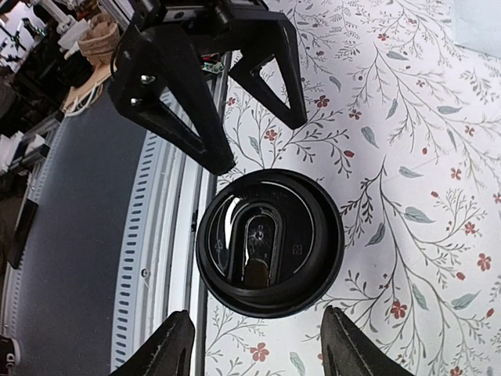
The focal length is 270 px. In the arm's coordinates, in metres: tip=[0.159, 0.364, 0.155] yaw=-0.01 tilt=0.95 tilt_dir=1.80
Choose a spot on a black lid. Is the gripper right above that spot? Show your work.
Black lid: pixel (270, 240)
Spot straight below the gripper: (278, 319)
Error right in the picture ≈ 0.000 m
Error up in the picture ≈ 0.042 m
Picture right, in the arm's axes = (cos(yaw), sin(yaw)) = (cos(-0.01), sin(-0.01)) = (1.000, -0.010)
Picture up, in the arm's axes = (-sin(yaw), cos(yaw)) = (0.010, 1.000)
Move = error right × picture right + error up × picture up = 0.000 × (1.000, -0.010) + 0.042 × (0.010, 1.000) = (0.000, 0.042) m
New position = tip + move = (0.159, 0.364) + (0.000, 0.042) = (0.159, 0.406) m
Distance to move = √(0.000² + 0.042²) = 0.042 m
Lined up (within 0.02 m)? 0.042 ≥ 0.02, so no
